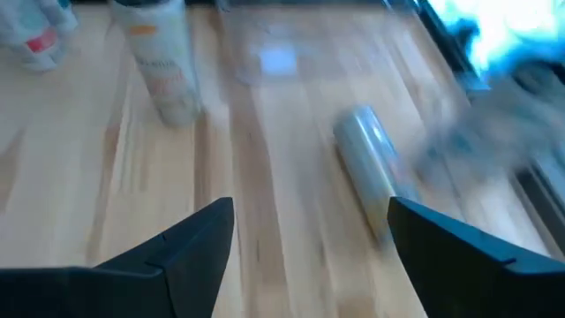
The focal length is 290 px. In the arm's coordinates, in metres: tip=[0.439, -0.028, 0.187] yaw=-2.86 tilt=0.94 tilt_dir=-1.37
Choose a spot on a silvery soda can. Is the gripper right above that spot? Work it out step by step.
Silvery soda can: pixel (28, 34)
Where the gripper would land: (275, 289)
Gap right in the picture ≈ -0.310 m
Gap up in the picture ≈ 0.264 m
Picture right, in the arm's axes = (cos(yaw), sin(yaw)) = (cos(-2.86), sin(-2.86)) = (-0.961, -0.278)
Picture up, in the arm's axes = (-sin(yaw), cos(yaw)) = (0.278, -0.961)
Move = gap right · picture right + gap up · picture up = -0.310 · (-0.961, -0.278) + 0.264 · (0.278, -0.961) = (0.371, -0.168) m
Goal = tip + move = (0.439, -0.028) + (0.371, -0.168) = (0.810, -0.196) m
Distance to move = √(0.371² + (-0.168)²) = 0.407 m
Lined up (within 0.02 m)? 0.407 ≥ 0.02, so no
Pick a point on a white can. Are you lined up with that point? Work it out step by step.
White can: pixel (154, 25)
Where the gripper would land: (275, 289)
Gap right in the picture ≈ -0.119 m
Gap up in the picture ≈ 0.179 m
Picture right, in the arm's axes = (cos(yaw), sin(yaw)) = (cos(-2.86), sin(-2.86)) = (-0.961, -0.278)
Picture up, in the arm's axes = (-sin(yaw), cos(yaw)) = (0.278, -0.961)
Move = gap right · picture right + gap up · picture up = -0.119 · (-0.961, -0.278) + 0.179 · (0.278, -0.961) = (0.164, -0.139) m
Goal = tip + move = (0.439, -0.028) + (0.164, -0.139) = (0.603, -0.167) m
Distance to move = √(0.164² + (-0.139)²) = 0.215 m
Lined up (within 0.02 m)? 0.215 ≥ 0.02, so no
